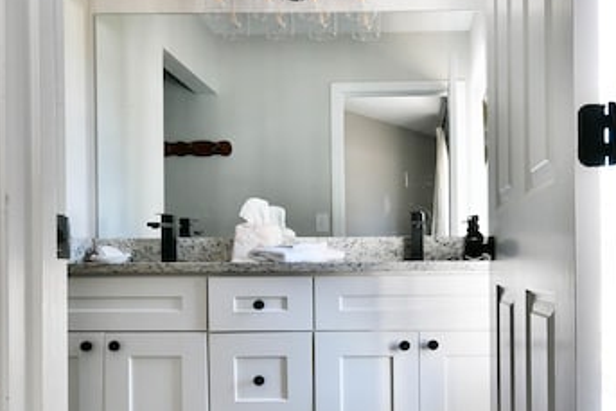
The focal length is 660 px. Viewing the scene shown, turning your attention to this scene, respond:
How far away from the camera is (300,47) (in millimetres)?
2720

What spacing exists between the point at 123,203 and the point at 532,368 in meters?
1.97

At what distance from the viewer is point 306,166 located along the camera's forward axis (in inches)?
104

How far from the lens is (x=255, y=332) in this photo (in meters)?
2.08

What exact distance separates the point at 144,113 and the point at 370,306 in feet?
4.16

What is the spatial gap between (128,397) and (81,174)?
97cm

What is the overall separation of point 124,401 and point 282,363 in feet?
1.66

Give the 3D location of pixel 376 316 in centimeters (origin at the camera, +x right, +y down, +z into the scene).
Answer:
(22, 35, 204)

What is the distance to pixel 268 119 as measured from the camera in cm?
269

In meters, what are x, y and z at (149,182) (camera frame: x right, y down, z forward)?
(-0.61, -0.08, 2.70)

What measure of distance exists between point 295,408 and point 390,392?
0.30 metres

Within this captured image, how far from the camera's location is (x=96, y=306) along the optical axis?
2155 mm

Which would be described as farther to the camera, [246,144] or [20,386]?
[246,144]

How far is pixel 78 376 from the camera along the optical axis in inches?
83.6

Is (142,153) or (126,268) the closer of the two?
(126,268)

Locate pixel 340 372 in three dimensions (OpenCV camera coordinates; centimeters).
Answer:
(10, 52, 203)

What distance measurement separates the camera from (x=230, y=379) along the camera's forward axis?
2.06m

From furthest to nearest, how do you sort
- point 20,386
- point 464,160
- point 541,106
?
point 464,160 → point 541,106 → point 20,386

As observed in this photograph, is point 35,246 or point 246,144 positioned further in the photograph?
point 246,144

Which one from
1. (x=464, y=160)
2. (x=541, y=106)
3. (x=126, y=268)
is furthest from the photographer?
(x=464, y=160)

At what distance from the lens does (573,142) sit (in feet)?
2.83

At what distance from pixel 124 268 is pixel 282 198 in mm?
725

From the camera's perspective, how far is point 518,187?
1.28 m
